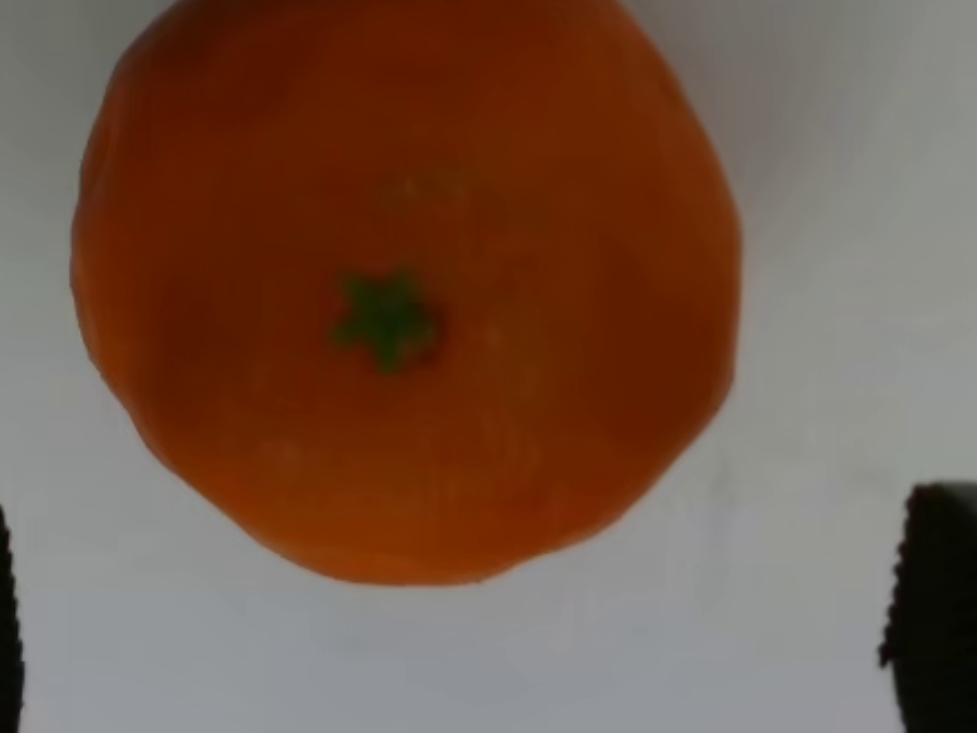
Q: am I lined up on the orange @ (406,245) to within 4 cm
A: yes
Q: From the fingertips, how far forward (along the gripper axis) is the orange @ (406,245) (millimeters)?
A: The orange @ (406,245): 14 mm.
